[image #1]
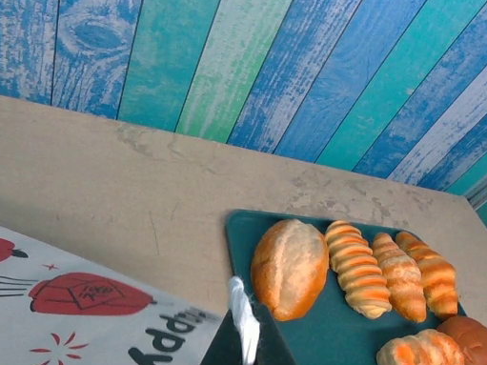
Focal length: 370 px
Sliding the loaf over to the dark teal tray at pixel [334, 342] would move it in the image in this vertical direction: down.
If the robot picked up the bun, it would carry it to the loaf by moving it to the right in the frame.
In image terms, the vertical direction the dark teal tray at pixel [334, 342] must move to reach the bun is up.
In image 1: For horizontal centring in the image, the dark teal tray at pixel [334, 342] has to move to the left.
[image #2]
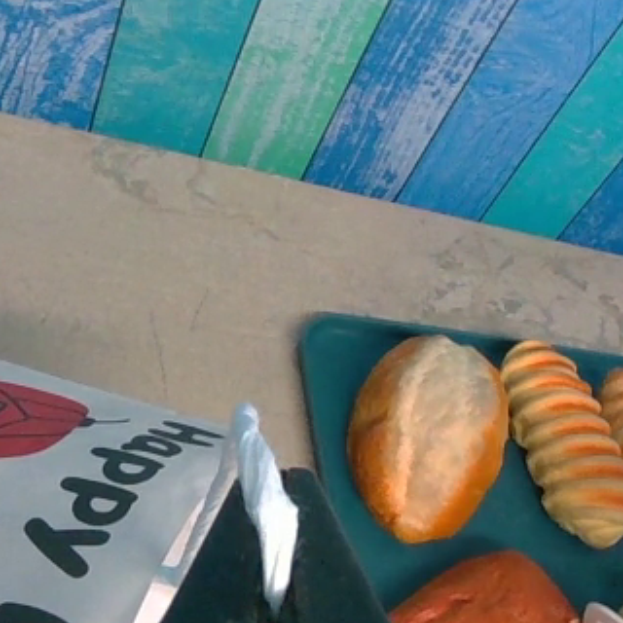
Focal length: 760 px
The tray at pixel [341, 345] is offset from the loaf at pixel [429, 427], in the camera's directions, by 0.042m to the left, 0.035m up and 0.095m forward.
